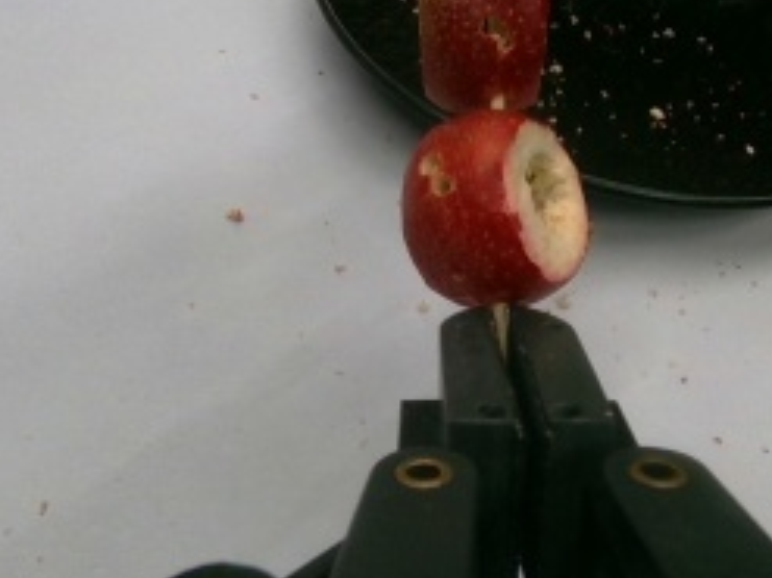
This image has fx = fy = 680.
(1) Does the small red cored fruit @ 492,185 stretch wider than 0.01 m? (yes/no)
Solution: yes
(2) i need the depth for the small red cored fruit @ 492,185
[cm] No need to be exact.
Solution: 8
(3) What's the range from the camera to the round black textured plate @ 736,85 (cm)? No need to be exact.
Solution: 22
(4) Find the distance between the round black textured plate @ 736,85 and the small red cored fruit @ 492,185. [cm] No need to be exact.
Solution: 18
